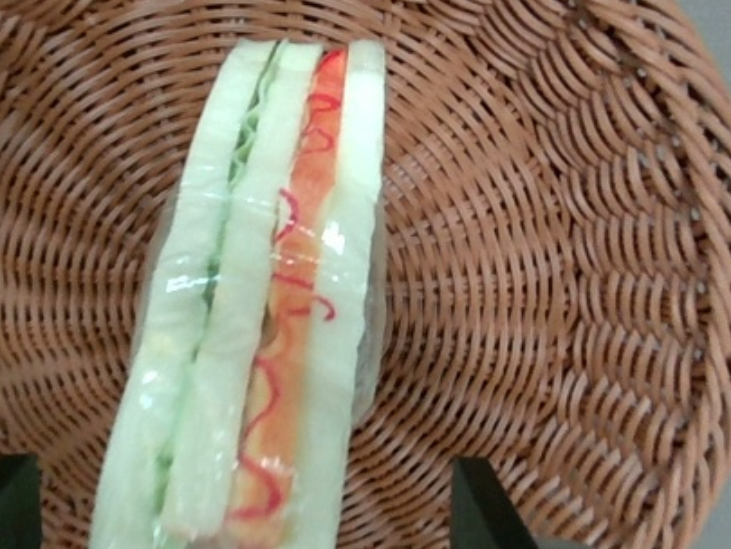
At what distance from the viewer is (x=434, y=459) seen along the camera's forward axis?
0.844 feet

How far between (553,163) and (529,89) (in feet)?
0.085

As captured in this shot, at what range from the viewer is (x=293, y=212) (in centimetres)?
16.7

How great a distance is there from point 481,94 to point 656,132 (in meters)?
0.056

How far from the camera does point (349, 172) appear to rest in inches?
6.81

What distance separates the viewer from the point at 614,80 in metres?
0.195

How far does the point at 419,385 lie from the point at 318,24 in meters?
0.127

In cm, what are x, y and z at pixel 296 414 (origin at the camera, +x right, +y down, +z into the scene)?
(-1.4, 2.9, 14.4)

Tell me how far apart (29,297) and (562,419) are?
191 millimetres

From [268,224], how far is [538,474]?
0.469ft

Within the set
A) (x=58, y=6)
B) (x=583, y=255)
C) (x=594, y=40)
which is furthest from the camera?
(x=583, y=255)

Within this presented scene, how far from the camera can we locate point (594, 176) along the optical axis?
22.1cm

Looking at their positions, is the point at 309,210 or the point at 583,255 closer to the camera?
the point at 309,210

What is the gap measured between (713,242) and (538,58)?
71mm

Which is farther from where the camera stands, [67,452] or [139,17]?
[67,452]

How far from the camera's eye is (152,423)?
142mm

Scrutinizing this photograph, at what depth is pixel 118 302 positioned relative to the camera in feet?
0.788

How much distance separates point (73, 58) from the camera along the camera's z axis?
0.221 meters

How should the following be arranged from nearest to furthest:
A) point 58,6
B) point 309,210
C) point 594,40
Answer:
point 309,210 → point 594,40 → point 58,6

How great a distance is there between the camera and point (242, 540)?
0.135 meters

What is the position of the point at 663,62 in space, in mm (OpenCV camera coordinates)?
(75, -54, 182)

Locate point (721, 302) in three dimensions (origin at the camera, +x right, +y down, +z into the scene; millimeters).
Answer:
(95, 7, 197)
